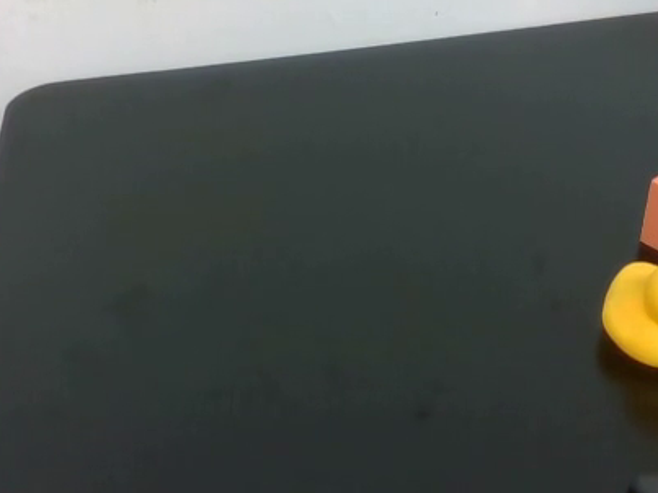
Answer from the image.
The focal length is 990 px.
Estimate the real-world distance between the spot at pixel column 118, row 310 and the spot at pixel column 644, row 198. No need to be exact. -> 29 cm
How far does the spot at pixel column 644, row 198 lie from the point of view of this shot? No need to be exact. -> The depth is 56 cm.
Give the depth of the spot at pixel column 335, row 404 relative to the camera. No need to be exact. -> Its depth is about 44 cm.
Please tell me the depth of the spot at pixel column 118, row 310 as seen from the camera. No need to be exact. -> The camera is 50 cm from the spot at pixel column 118, row 310.
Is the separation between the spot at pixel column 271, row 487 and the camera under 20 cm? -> no
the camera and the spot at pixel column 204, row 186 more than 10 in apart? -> yes
